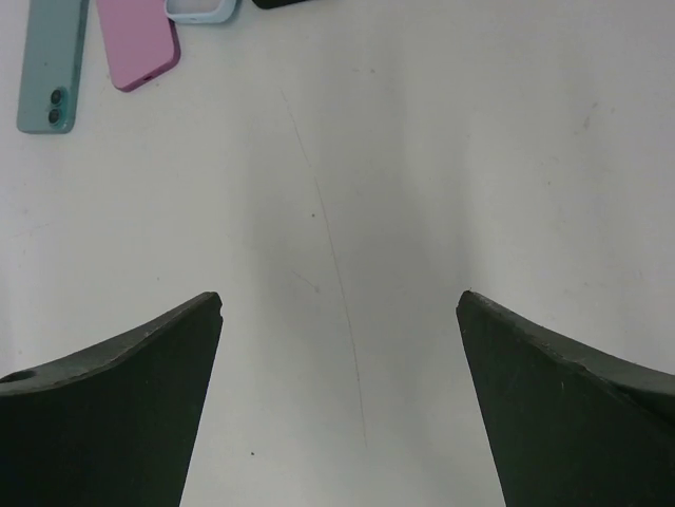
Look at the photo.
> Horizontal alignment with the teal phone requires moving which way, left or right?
Left
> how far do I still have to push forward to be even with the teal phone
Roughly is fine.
34 centimeters
